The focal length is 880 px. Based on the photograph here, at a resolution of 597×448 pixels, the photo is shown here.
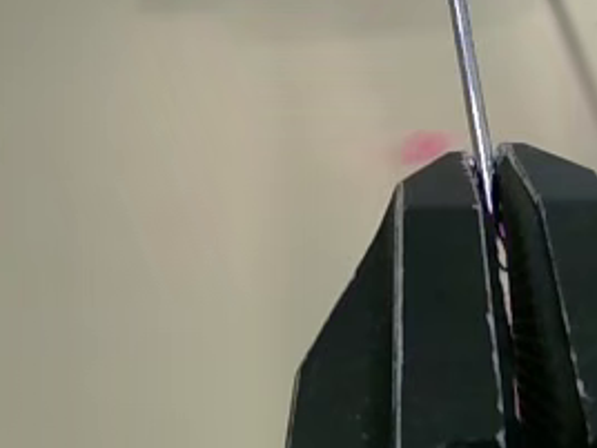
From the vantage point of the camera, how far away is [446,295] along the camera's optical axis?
0.070 meters

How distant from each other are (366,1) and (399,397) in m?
0.105

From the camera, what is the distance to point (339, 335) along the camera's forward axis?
0.070 meters

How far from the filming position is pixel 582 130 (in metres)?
0.145

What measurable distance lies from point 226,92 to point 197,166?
0.014m

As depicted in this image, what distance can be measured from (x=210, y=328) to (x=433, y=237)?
0.073m

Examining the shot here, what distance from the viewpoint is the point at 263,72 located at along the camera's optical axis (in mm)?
152

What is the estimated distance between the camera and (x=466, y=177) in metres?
0.085

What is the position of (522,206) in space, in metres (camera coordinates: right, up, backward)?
(0.021, 0.002, -0.081)

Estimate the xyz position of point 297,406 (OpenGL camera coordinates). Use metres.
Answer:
(0.000, -0.013, -0.066)

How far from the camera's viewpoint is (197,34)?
15.4 centimetres

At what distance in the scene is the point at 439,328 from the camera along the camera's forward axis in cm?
6.7

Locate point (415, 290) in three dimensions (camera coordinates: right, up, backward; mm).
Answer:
(9, -5, -70)

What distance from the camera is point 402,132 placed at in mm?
148

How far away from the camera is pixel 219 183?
0.148 metres
